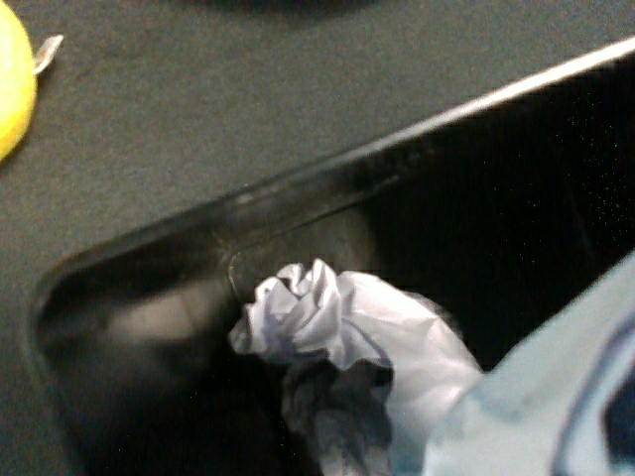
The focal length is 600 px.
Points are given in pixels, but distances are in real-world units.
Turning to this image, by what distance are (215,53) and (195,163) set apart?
0.037 meters

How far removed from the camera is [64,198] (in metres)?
0.203

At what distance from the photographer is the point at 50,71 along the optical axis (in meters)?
0.202

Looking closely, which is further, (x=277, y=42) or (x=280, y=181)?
(x=277, y=42)

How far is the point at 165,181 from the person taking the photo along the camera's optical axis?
20.3 cm

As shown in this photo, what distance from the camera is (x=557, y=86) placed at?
81mm

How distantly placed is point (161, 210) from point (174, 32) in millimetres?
59

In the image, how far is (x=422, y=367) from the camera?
0.134 meters

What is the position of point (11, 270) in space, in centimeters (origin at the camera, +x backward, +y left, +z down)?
(-20.4, 10.3, 1.0)

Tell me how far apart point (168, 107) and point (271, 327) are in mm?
95

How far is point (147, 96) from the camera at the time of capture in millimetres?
202

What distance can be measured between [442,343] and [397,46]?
10.7cm

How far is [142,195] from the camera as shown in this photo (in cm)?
20.3

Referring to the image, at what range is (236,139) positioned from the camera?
0.664 feet

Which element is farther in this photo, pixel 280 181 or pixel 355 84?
pixel 355 84

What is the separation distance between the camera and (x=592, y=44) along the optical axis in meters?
0.201

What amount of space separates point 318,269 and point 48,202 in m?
0.110

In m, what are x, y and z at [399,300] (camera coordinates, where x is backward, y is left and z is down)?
(-0.147, -0.020, 0.015)

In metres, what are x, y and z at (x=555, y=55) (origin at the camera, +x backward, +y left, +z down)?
(-0.201, -0.078, -0.061)

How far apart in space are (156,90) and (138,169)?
2.7cm
